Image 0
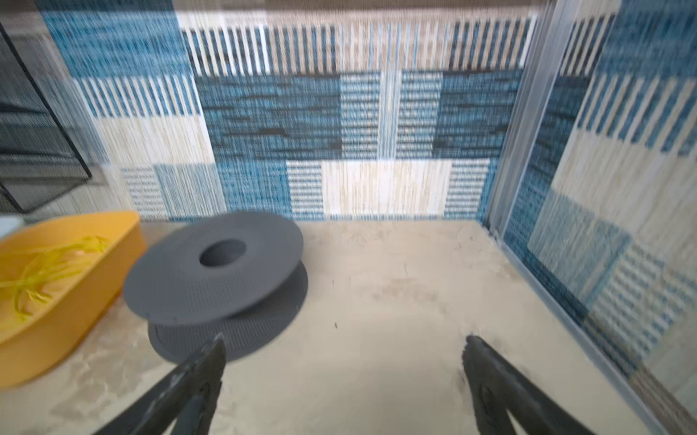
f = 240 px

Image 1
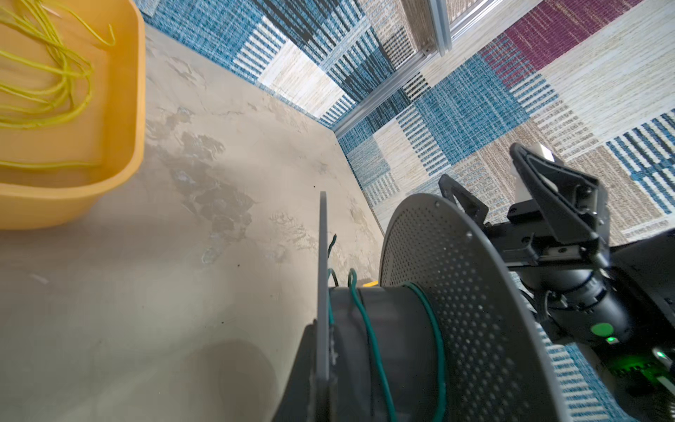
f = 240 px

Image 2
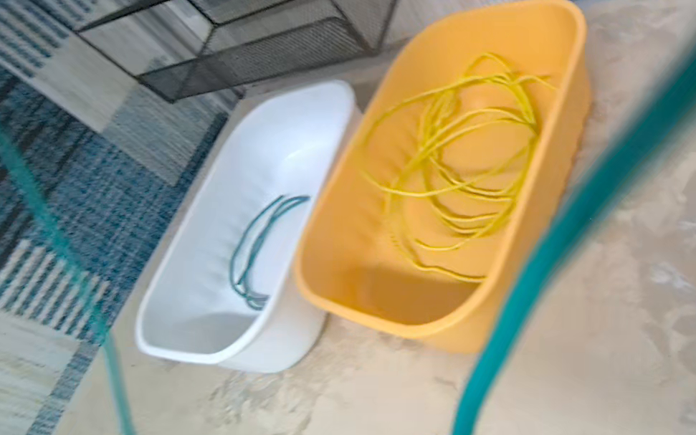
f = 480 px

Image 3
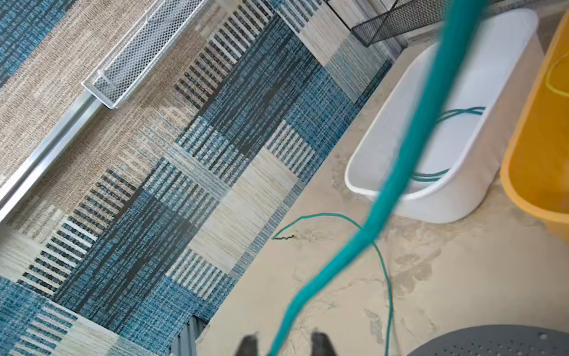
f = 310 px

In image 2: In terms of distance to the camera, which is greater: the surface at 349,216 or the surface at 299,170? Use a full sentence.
Of the pair the surface at 349,216 and the surface at 299,170, the one farther out is the surface at 299,170.
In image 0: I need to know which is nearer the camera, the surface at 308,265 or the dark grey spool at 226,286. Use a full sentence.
Between the surface at 308,265 and the dark grey spool at 226,286, the lens is nearest to the dark grey spool at 226,286.
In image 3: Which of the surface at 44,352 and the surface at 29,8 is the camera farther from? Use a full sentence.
Of the surface at 44,352 and the surface at 29,8, the more distant from the viewpoint is the surface at 44,352.
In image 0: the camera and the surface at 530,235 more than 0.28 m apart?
yes
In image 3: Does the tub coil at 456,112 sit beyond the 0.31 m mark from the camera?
yes
